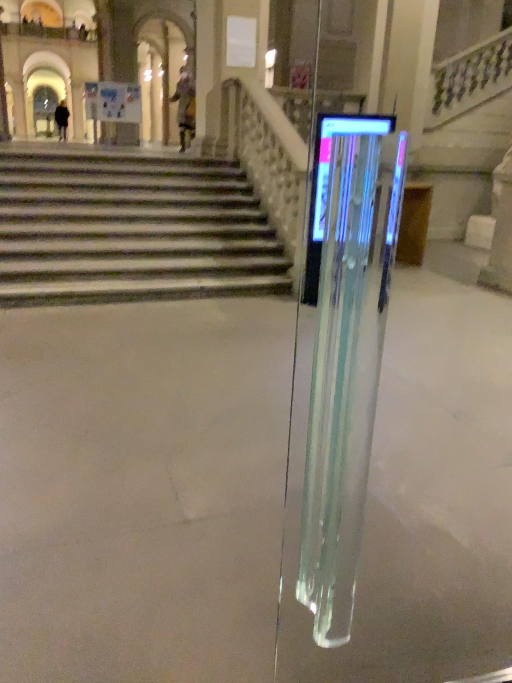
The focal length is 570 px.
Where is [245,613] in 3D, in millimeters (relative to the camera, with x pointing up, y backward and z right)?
(-960, -1942, -33)

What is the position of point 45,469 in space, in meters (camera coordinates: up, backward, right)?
(-0.66, -2.76, -1.02)

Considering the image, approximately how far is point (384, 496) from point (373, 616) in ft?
2.56

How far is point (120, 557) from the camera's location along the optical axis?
2186mm

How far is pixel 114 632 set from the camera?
184cm

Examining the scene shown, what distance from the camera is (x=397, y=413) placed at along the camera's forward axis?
3615 mm

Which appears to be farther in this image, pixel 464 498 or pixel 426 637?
pixel 464 498

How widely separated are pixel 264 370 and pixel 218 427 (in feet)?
3.02

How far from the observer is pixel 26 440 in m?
3.02

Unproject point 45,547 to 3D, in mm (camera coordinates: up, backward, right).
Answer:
(-835, -2219, -822)

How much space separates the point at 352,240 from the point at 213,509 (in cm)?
171

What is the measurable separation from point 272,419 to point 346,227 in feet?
7.78

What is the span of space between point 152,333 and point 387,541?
295 cm

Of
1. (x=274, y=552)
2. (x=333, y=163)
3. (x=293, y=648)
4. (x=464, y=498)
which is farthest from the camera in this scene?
(x=464, y=498)

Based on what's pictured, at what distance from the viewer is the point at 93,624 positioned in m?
1.87

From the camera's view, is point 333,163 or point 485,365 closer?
point 333,163

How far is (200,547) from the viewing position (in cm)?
226

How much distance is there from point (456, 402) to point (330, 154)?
2977 millimetres

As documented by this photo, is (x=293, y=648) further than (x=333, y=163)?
Yes

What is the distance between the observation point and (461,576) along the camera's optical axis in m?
2.17

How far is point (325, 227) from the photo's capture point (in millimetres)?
1176

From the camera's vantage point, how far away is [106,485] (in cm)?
265

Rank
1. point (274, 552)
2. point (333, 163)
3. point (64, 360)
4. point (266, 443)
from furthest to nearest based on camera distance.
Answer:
1. point (64, 360)
2. point (266, 443)
3. point (274, 552)
4. point (333, 163)
